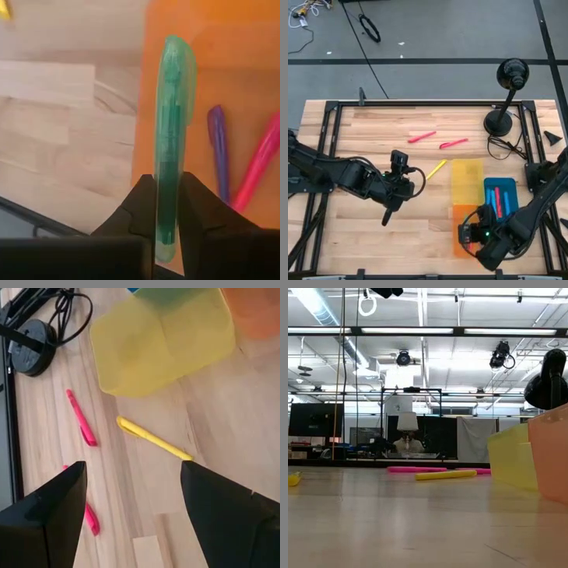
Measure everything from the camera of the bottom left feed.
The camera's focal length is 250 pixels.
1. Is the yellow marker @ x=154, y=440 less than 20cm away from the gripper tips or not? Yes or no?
No
